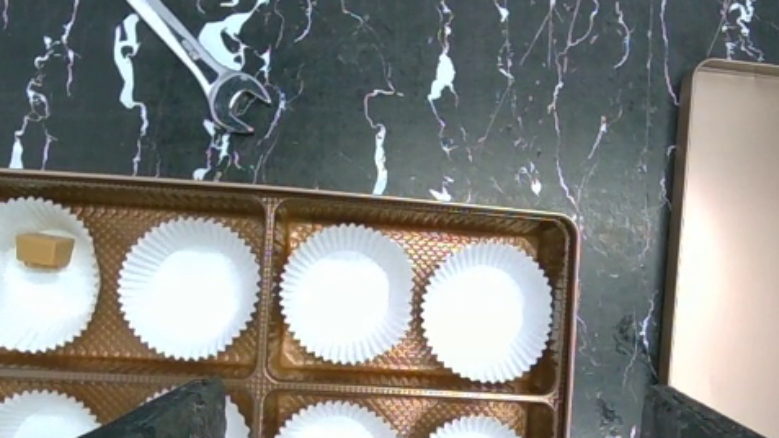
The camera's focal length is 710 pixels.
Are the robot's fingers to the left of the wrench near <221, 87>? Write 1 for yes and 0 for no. 0
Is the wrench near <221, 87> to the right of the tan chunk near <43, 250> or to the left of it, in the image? right
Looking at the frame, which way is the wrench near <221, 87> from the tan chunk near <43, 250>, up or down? up
